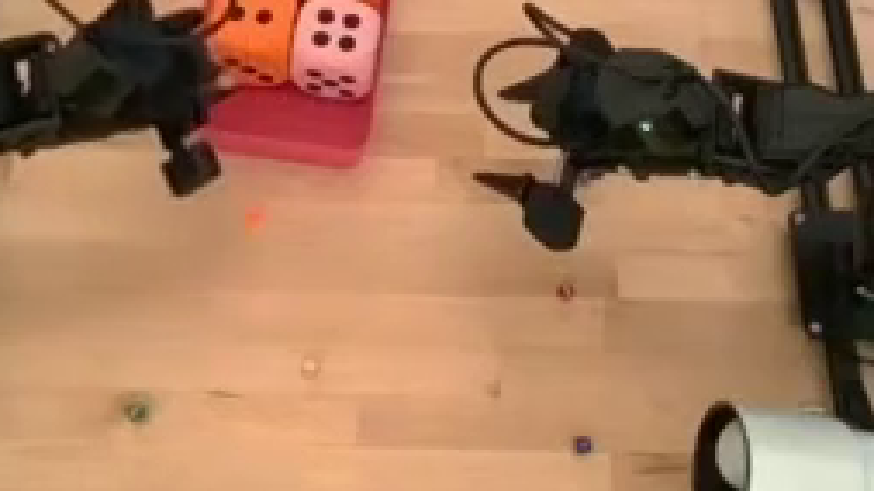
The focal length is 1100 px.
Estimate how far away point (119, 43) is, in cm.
82.7
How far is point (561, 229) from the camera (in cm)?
88.7
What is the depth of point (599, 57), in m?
0.93
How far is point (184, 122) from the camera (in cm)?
95.3
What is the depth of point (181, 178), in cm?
94.8
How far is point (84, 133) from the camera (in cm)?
88.4
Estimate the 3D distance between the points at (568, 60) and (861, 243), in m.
0.29
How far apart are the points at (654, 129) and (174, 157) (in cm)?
40.3
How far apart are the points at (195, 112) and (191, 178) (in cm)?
5.9
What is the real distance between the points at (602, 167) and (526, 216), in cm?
7.6
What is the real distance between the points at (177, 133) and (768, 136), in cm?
48.0
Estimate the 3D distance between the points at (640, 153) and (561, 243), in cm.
9.9
